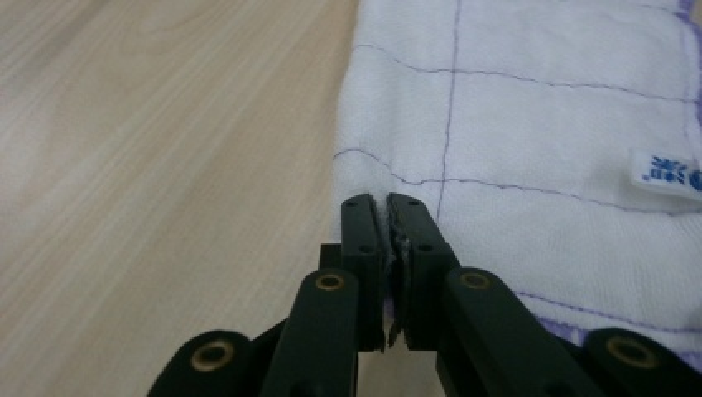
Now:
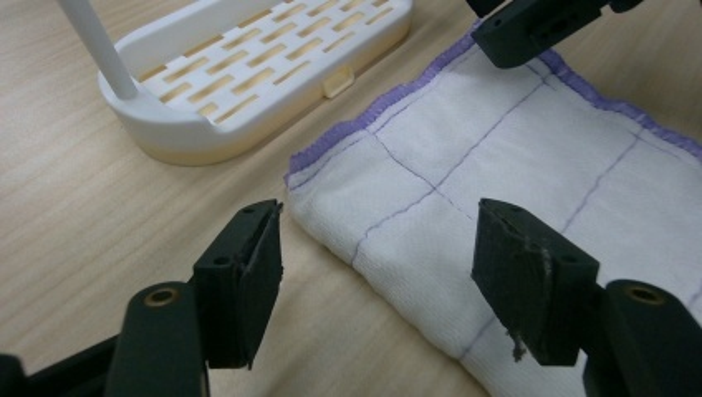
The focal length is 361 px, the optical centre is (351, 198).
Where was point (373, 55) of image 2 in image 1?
out of view
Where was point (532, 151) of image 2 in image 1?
out of view
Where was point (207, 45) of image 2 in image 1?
out of view
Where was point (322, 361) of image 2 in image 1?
[195, 62]
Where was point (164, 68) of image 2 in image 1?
out of view
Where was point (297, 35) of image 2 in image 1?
out of view
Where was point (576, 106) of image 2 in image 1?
out of view
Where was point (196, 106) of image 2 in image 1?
out of view
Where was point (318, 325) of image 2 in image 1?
[190, 44]
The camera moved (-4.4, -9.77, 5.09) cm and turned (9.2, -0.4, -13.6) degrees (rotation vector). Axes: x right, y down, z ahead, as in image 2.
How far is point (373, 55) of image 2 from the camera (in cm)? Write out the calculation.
In image 1: out of view, so can't triangulate
Estimated depth ≈ 18.4 cm
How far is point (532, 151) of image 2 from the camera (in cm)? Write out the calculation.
In image 1: out of view, so can't triangulate
Estimated depth ≈ 16.0 cm
